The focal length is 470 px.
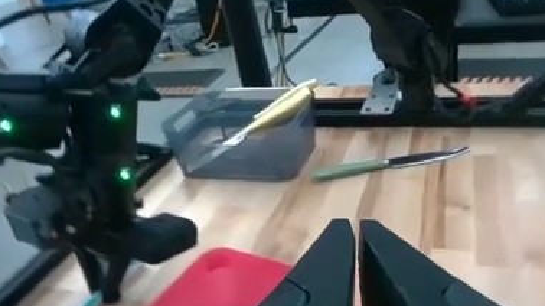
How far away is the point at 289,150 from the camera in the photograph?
61.6 cm

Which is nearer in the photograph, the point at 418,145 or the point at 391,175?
the point at 391,175

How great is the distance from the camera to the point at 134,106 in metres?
0.430

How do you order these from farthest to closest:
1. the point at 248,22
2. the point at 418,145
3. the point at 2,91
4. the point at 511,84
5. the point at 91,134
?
the point at 248,22 > the point at 511,84 > the point at 418,145 > the point at 91,134 > the point at 2,91

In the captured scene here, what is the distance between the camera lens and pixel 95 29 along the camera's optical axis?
392 millimetres

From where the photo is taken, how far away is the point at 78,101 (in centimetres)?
40.3

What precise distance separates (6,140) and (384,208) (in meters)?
0.377

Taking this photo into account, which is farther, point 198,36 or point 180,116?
point 198,36

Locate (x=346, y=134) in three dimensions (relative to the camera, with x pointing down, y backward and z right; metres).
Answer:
(-0.028, -0.718, 0.116)

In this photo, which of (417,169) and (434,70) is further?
(434,70)

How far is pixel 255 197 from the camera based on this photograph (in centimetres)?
60.6

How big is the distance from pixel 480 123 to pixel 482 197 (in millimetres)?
187

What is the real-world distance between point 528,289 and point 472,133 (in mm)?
310

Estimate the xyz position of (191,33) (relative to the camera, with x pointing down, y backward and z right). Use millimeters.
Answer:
(-1248, -5011, -844)

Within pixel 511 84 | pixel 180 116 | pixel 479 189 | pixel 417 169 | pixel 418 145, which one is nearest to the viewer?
pixel 479 189

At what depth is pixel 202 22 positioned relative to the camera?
477.1 centimetres

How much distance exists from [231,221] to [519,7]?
0.765 m

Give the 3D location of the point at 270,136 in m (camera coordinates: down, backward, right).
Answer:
(-0.022, -0.619, -0.002)

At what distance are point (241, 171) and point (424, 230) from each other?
0.263 metres

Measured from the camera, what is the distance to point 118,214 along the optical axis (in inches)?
17.08

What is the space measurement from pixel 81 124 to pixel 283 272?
21.0cm

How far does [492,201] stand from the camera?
50.9 cm

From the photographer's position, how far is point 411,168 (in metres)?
0.601
